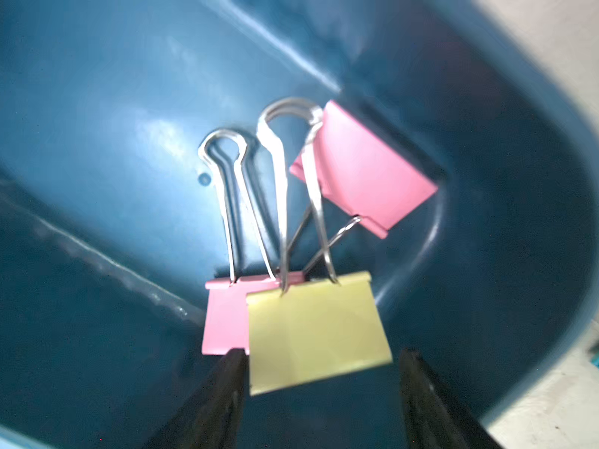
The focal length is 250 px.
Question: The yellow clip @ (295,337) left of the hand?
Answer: yes

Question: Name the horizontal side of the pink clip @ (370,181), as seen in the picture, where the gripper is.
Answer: left

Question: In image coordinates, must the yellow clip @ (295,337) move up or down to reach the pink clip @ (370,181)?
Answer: up

